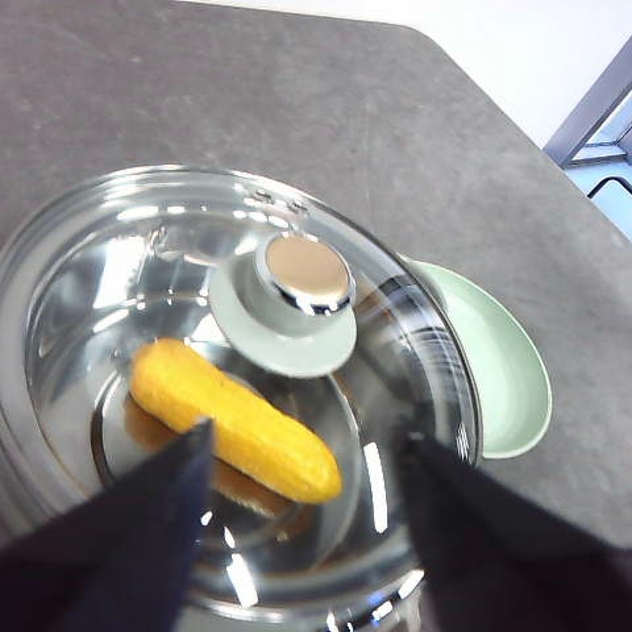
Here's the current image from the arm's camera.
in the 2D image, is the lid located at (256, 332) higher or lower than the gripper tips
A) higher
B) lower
A
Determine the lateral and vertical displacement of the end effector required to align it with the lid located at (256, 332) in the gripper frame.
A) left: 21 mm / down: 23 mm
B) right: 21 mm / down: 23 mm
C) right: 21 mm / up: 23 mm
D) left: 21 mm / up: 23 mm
A
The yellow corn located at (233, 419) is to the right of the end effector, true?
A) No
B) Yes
A
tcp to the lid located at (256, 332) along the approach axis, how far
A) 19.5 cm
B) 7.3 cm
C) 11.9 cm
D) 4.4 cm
C
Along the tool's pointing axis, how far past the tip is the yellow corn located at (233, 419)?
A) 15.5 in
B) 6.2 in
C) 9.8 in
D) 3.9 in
B
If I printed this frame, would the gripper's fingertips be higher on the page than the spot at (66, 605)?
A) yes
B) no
A
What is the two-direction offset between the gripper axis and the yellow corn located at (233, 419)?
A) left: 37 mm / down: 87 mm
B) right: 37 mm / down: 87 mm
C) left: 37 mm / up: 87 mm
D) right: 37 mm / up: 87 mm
A
